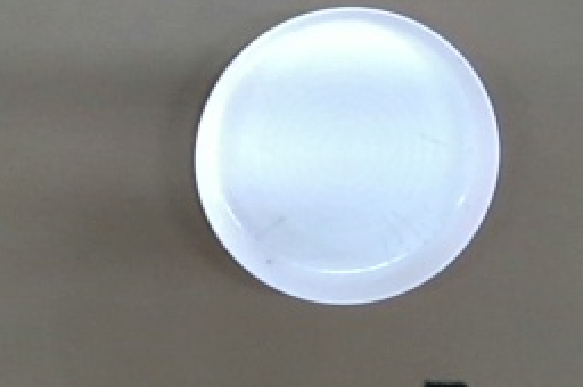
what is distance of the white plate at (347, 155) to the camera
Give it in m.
The camera is 0.549 meters from the white plate at (347, 155).
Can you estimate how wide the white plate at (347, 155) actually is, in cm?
Roughly 18.3 centimeters.
